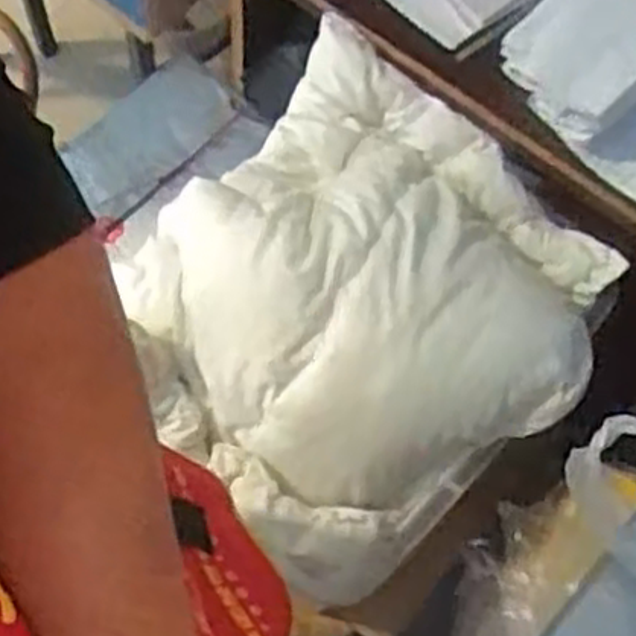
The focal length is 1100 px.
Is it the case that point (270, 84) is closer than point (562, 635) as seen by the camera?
No

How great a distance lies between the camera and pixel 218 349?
966 mm

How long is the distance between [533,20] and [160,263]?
16.43 inches

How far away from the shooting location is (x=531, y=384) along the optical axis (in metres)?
0.988

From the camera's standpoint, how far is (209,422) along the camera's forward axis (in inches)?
39.63

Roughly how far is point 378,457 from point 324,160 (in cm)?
31.6

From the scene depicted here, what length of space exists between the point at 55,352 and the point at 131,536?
0.076 meters

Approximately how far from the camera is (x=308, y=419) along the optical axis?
3.225 feet

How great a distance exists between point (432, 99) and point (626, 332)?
30.1cm

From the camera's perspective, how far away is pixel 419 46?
1.109 meters

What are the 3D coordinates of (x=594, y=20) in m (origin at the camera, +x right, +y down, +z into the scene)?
(0.249, -0.269, 1.031)

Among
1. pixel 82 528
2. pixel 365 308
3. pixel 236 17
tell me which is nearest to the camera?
pixel 82 528

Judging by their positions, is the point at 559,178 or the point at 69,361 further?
the point at 559,178

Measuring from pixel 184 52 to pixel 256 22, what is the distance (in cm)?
23.1

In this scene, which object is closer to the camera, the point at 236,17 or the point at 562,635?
the point at 562,635

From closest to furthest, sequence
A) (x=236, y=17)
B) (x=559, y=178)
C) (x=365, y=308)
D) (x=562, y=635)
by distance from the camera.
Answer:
1. (x=562, y=635)
2. (x=365, y=308)
3. (x=559, y=178)
4. (x=236, y=17)

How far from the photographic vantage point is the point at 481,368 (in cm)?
98.6

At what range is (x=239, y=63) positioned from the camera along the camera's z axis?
1.348m

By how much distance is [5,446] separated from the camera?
1.298ft

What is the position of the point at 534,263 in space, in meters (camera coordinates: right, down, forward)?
(0.207, -0.051, 1.078)

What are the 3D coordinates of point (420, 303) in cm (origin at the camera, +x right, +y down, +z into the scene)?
(8.9, -1.2, 97.2)

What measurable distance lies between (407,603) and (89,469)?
879mm

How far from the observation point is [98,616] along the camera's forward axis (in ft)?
1.266
